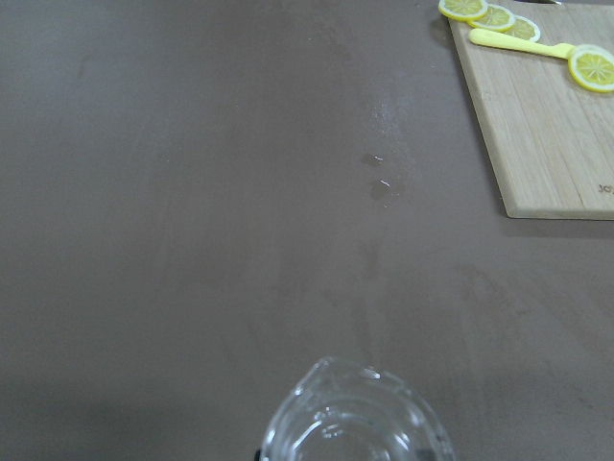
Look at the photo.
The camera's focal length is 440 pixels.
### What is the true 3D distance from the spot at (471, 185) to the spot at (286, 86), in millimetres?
About 218 mm

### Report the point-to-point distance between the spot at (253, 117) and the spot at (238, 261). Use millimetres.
About 165 mm

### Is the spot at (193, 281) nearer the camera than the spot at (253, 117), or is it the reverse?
The spot at (193, 281)

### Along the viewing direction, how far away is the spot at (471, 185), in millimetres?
About 422 mm

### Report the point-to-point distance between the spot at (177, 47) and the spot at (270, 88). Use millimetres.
About 122 mm

